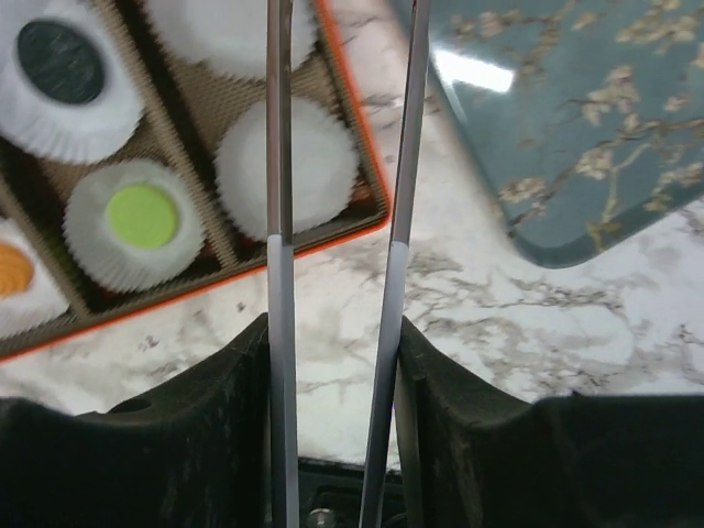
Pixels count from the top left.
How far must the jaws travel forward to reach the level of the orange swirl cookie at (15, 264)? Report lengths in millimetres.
approx. 112 millimetres
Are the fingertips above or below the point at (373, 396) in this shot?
above
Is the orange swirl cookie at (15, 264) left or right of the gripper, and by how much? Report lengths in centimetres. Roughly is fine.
23 centimetres to the left
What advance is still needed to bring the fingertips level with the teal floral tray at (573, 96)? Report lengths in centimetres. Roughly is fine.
approx. 19 centimetres
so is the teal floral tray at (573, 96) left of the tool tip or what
no
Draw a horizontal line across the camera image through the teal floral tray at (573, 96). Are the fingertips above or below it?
below
